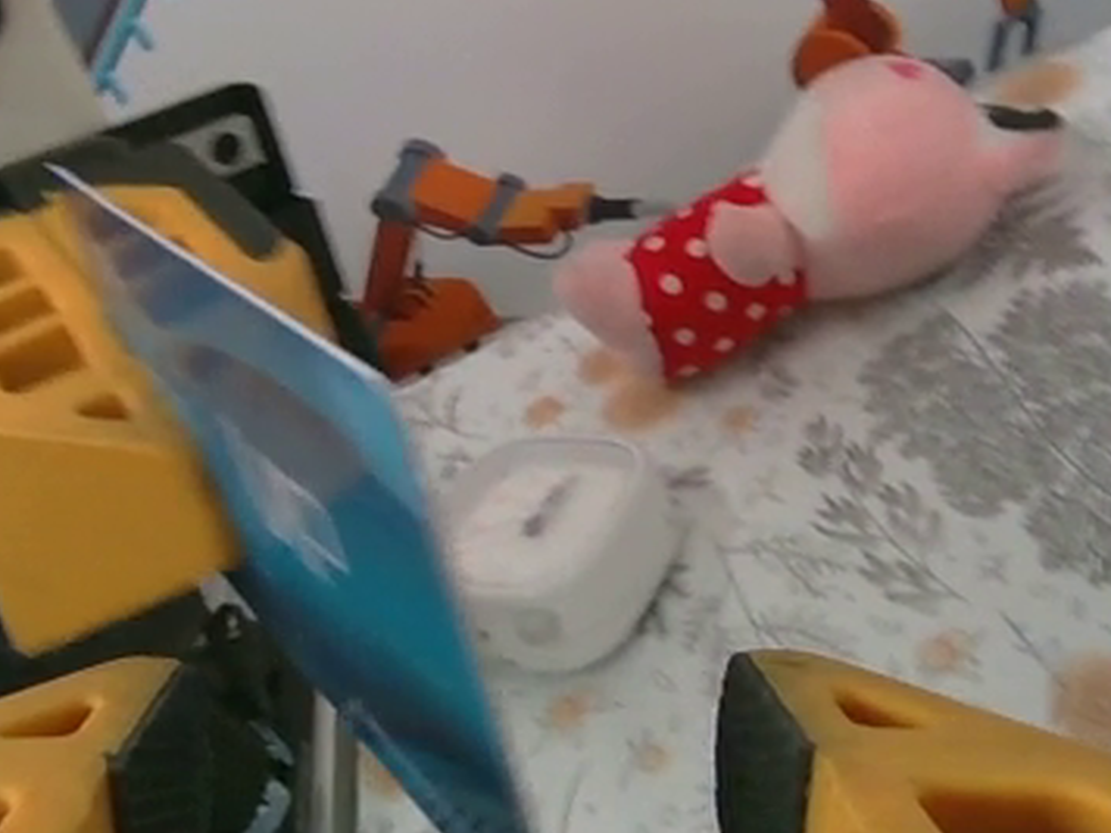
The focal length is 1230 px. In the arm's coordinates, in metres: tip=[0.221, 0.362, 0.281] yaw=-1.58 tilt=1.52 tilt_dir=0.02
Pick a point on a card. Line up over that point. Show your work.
Card: at (304, 441)
Where the gripper would land: (463, 716)
Gap right in the picture ≈ -0.001 m
Gap up in the picture ≈ 0.010 m
Picture right, in the arm's axes = (cos(yaw), sin(yaw)) = (cos(-1.58), sin(-1.58)) = (-0.009, -1.000)
Picture up, in the arm's axes = (-sin(yaw), cos(yaw)) = (1.000, -0.009)
Move = gap right * picture right + gap up * picture up = -0.001 * (-0.009, -1.000) + 0.010 * (1.000, -0.009) = (0.010, 0.001) m
Target = tip + move = (0.221, 0.362) + (0.010, 0.001) = (0.231, 0.363) m
Length of the move = sqrt(0.010^2 + 0.001^2) = 0.010 m
Lined up before the move (within 0.02 m)? 0.010 < 0.02, so yes
